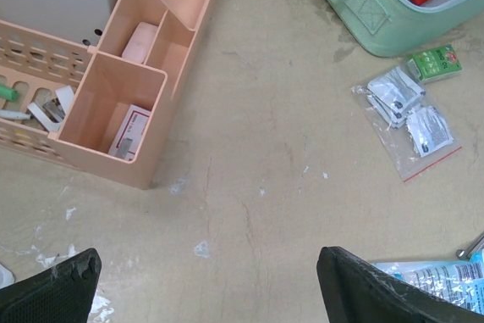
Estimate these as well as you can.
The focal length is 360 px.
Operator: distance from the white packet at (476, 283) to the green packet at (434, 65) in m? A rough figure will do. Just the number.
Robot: 0.24
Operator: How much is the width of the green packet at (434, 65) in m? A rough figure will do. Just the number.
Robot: 0.04
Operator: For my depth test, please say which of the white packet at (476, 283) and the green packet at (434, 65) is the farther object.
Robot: green packet
